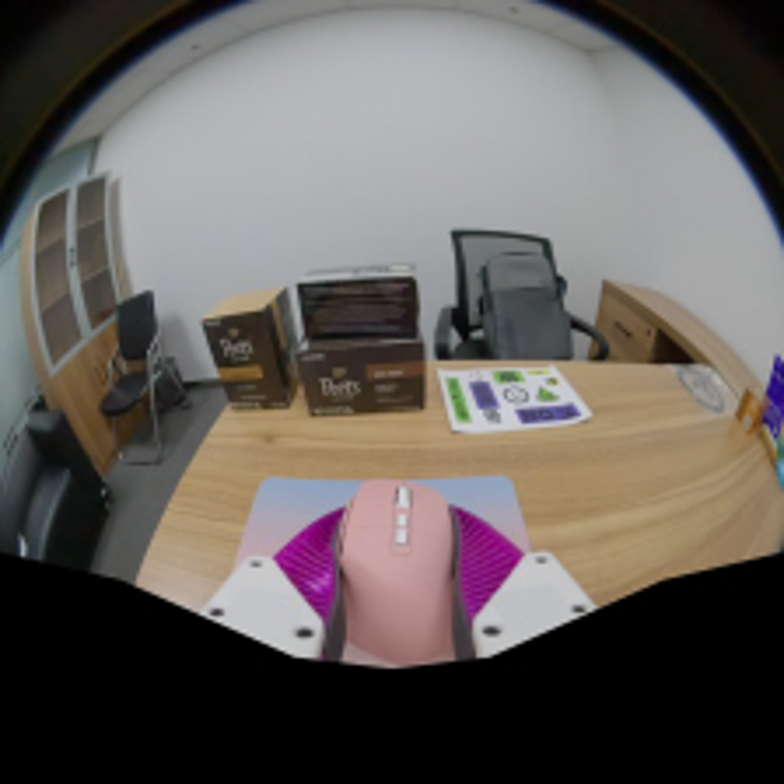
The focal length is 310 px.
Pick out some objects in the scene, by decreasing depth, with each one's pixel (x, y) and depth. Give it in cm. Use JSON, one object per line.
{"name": "black backpack", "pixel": [169, 390], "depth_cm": 168.5}
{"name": "black office chair", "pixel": [509, 306], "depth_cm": 95.1}
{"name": "black backpack", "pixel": [523, 313], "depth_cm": 94.8}
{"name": "white sticker sheet", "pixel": [505, 397], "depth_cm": 40.4}
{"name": "dark brown coffee box", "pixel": [337, 376], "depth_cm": 35.9}
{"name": "dark brown coffee box", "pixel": [250, 337], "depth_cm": 34.9}
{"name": "dark brown coffee box", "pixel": [372, 299], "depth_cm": 32.6}
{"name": "blue pink mouse pad", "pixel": [281, 509], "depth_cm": 27.4}

